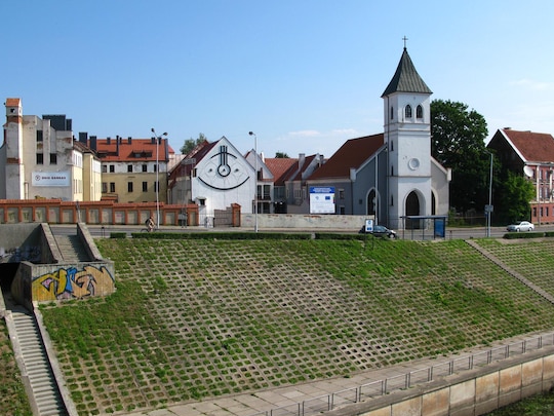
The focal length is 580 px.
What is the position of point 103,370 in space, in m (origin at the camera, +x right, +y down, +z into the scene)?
(-6.64, 6.20, 22.13)

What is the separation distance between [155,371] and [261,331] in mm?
5911

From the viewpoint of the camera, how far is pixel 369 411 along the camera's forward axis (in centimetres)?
2084

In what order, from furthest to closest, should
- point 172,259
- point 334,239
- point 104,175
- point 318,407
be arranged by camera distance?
1. point 104,175
2. point 334,239
3. point 172,259
4. point 318,407

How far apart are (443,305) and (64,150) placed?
4024cm

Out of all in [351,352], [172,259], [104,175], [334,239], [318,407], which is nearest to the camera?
[318,407]

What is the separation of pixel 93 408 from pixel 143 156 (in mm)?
54819

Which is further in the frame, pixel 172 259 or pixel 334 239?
pixel 334 239

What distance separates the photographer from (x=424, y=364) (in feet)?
87.7

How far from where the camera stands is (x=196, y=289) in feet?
96.4

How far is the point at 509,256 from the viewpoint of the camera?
4328cm

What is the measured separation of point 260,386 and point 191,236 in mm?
13538

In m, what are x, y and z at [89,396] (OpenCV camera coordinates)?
(-6.69, 6.75, 20.71)

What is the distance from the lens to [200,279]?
3036cm

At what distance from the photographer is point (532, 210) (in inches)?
2776

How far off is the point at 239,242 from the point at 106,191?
1619 inches

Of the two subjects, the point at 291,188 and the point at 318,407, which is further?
the point at 291,188

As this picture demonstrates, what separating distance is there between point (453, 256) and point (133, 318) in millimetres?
24432

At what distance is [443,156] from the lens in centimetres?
6887

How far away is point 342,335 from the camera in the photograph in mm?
28031

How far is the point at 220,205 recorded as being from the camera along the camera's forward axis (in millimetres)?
63354

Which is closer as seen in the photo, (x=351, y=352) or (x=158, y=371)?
(x=158, y=371)

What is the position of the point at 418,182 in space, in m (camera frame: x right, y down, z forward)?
(14.36, -2.61, 58.32)
